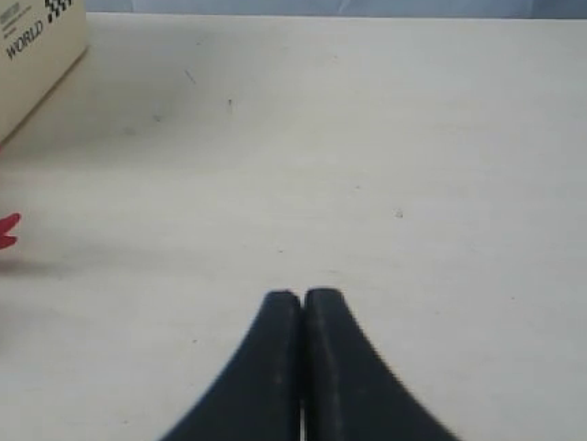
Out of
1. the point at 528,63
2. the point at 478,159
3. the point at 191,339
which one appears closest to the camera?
the point at 191,339

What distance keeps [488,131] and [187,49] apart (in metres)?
0.280

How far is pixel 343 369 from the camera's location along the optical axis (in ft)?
0.293

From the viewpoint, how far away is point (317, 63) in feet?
1.878

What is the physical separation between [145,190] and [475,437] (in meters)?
0.248

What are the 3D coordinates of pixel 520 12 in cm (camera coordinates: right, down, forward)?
(24.9, -22.7, 71.9)

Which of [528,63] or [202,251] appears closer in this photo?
[202,251]

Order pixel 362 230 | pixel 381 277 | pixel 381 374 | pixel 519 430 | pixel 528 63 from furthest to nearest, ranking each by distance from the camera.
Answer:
pixel 528 63
pixel 362 230
pixel 381 277
pixel 519 430
pixel 381 374

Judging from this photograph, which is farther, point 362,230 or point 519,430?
point 362,230

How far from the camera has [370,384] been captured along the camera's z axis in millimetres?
86

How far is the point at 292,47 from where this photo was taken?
0.598 meters

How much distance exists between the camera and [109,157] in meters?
0.465

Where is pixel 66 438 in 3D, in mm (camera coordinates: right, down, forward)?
(-97, 93, 302)

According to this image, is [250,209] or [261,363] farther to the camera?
[250,209]

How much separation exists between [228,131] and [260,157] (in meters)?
0.043

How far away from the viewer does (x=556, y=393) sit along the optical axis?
0.314 m

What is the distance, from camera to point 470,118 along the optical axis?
19.49 inches

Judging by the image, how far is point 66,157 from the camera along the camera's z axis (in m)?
0.466

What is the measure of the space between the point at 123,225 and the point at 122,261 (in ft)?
0.104

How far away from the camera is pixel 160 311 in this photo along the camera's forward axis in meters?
0.354

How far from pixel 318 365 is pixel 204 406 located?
0.017m

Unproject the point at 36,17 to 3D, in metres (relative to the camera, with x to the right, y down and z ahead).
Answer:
(-0.189, -0.149, 0.488)

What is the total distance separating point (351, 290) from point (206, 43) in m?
0.336
